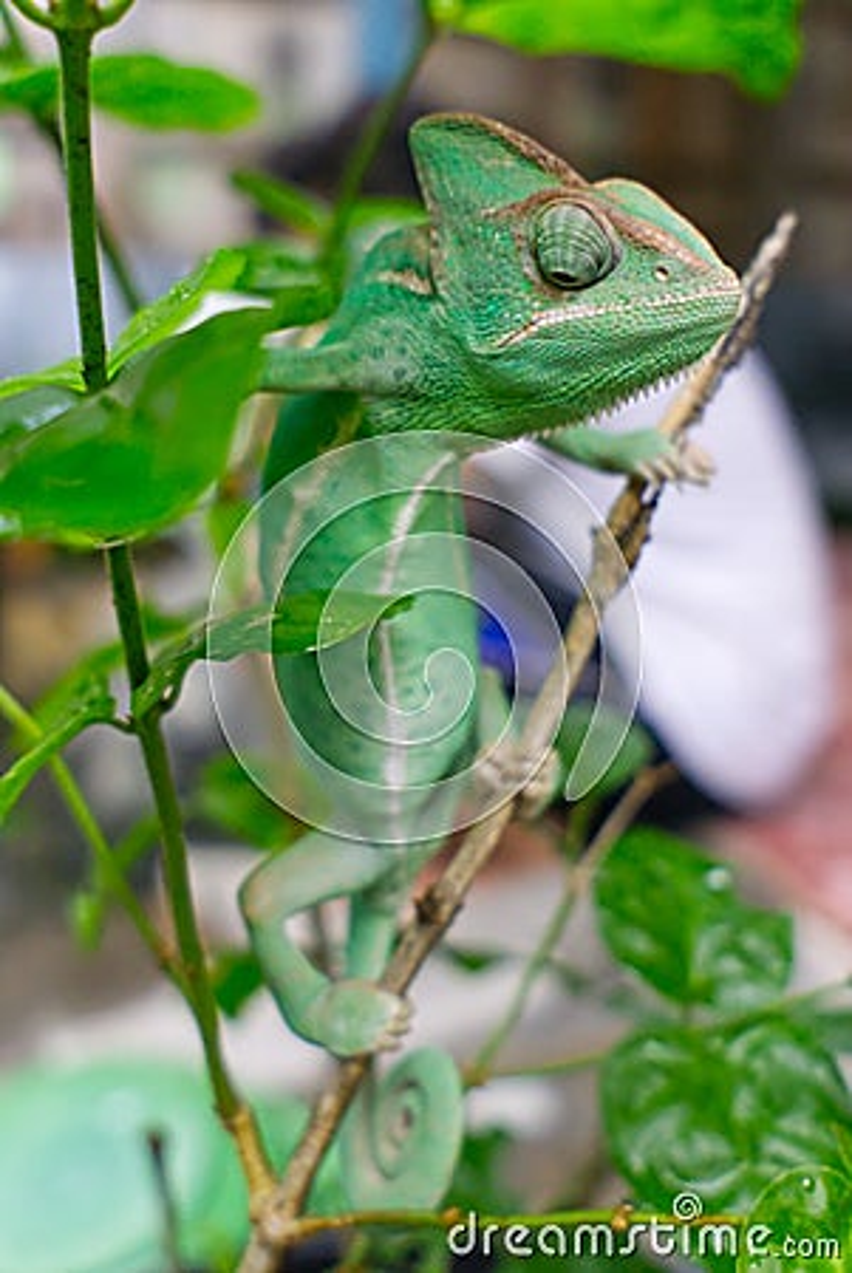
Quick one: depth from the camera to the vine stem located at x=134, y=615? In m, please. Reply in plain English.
Its depth is about 0.466m.
